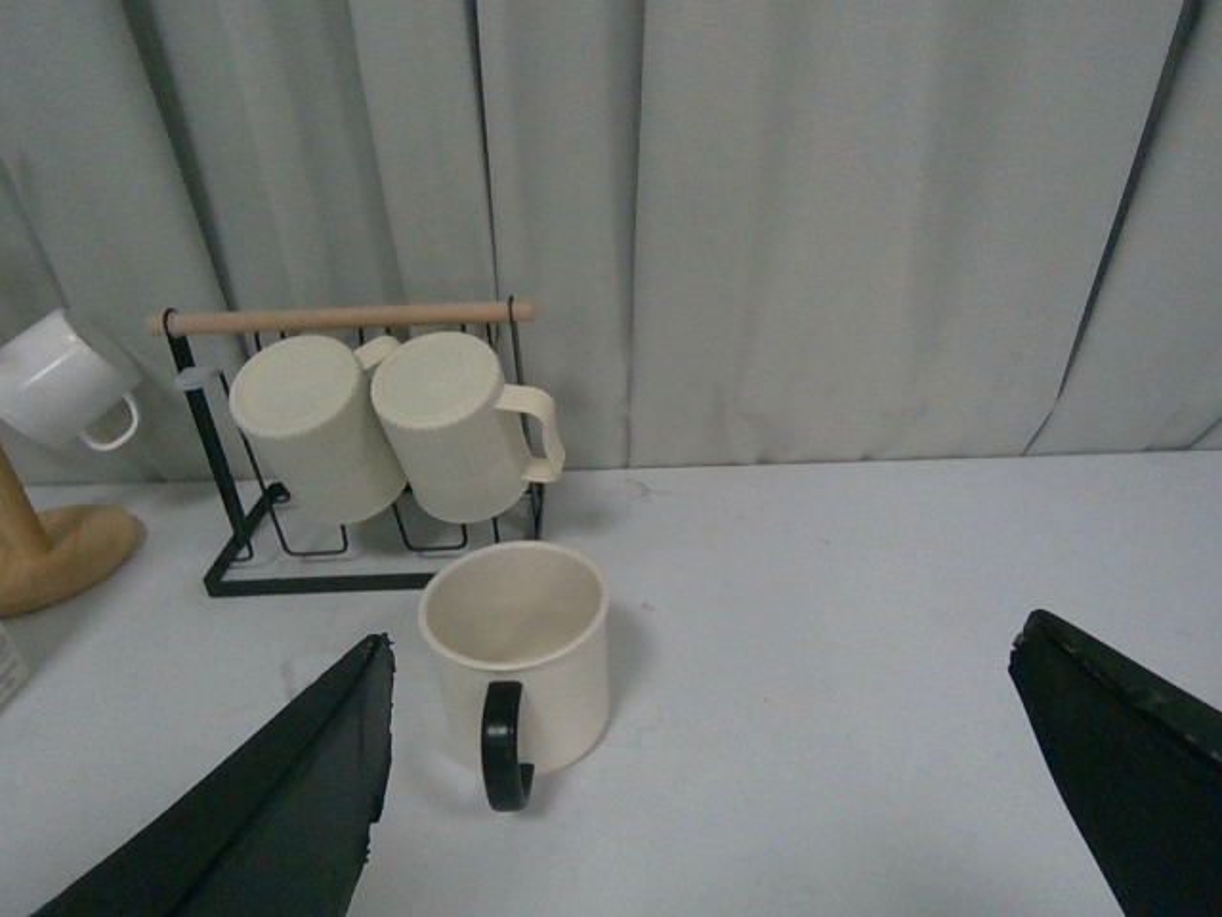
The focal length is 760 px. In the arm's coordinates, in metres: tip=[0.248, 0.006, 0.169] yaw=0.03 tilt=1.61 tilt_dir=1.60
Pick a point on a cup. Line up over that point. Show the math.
Cup: at (516, 612)
Spot straight below the gripper: below the image
Offset right in the image ≈ -0.070 m
Offset up in the image ≈ 0.273 m
Image right, in the arm's axes = (cos(yaw), sin(yaw)) = (cos(0.03), sin(0.03)) = (1.000, 0.030)
Image up, in the arm's axes = (-sin(yaw), cos(yaw)) = (-0.030, 1.000)
Move = offset right × image right + offset up × image up = -0.070 × (1.000, 0.030) + 0.273 × (-0.030, 1.000) = (-0.078, 0.271) m
Target = tip + move = (0.248, 0.006) + (-0.078, 0.271) = (0.170, 0.277) m
Length of the move = √((-0.078)² + 0.271²) = 0.282 m
Lined up already (within 0.02 m)? 0.282 ≥ 0.02, so no
